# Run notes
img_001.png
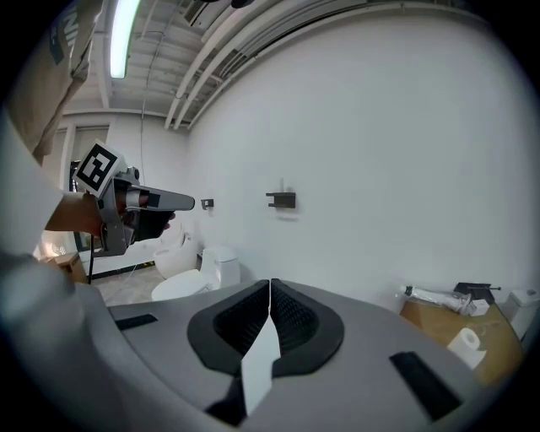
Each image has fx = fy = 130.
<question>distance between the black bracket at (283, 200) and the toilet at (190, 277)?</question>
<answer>38.0 in</answer>
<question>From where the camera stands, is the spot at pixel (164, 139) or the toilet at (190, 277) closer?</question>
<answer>the toilet at (190, 277)</answer>
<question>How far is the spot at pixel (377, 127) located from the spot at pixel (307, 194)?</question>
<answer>20.5 in</answer>
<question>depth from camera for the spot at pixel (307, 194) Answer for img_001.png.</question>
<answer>29.1 in</answer>
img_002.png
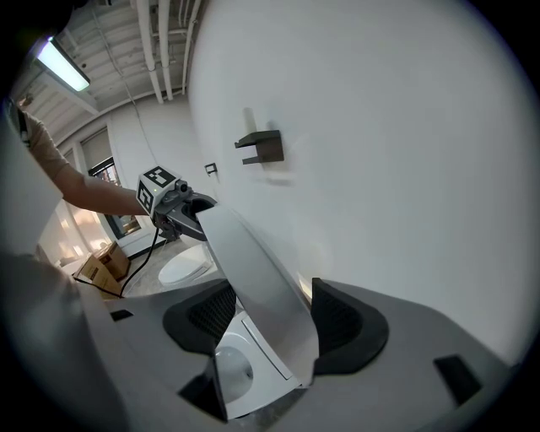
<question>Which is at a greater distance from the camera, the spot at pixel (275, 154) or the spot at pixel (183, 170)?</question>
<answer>the spot at pixel (183, 170)</answer>
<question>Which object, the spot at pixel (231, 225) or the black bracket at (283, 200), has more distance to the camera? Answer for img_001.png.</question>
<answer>the spot at pixel (231, 225)</answer>
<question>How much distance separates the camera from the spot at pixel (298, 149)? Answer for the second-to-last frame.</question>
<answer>28.7 in</answer>
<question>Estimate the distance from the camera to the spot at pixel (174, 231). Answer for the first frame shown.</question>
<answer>81.4 in</answer>
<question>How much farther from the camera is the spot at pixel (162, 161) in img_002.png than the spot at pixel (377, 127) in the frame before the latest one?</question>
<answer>50.7 in</answer>
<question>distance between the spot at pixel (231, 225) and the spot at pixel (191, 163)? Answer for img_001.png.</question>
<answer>62.1 in</answer>
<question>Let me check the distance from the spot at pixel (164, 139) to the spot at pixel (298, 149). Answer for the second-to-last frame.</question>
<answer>104.0 in</answer>
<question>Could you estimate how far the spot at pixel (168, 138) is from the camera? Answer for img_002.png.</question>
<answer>65.8 in</answer>
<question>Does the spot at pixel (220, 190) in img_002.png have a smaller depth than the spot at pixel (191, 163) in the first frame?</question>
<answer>yes</answer>
